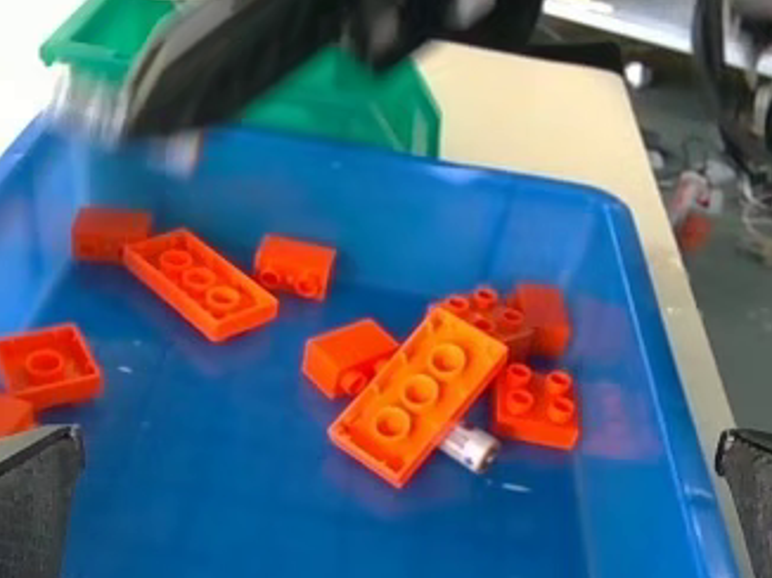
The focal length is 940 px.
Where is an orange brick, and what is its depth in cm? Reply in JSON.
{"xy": [425, 389], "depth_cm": 31.2}
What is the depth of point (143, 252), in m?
0.369
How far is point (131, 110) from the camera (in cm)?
26.8
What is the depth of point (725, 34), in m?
0.303
